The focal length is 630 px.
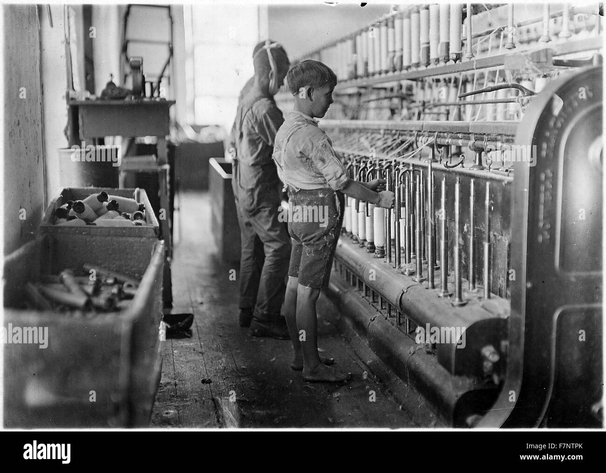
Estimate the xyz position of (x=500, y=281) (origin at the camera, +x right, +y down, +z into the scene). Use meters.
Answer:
(0.76, 0.17, 2.41)

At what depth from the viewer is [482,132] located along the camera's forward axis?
2.60 metres

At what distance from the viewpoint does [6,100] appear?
7.98 ft

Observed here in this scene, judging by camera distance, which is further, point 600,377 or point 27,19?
point 27,19

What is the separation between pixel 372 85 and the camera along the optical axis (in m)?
6.46

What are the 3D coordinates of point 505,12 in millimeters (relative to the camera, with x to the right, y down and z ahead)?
(1624, -1793, 5070)

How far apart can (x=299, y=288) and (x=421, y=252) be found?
58 cm

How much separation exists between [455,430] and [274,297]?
159 centimetres

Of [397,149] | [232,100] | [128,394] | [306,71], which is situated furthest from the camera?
[232,100]

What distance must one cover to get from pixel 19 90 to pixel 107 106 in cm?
109

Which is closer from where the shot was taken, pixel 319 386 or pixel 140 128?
pixel 319 386

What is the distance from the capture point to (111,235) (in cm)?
254

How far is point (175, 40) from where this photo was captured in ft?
31.1

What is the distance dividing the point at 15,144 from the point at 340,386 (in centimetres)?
174

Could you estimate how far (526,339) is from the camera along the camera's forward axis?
6.81 feet

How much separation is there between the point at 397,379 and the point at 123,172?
2.54 meters

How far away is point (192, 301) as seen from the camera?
434 centimetres

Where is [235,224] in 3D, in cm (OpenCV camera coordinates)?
(-56, -10, 530)

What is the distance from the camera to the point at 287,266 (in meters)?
3.73

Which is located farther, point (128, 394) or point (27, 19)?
point (27, 19)

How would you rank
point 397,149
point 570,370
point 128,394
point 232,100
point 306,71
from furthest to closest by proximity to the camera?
point 232,100
point 397,149
point 306,71
point 570,370
point 128,394

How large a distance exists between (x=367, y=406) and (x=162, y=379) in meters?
0.99

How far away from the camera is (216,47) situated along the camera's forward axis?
8.06 metres
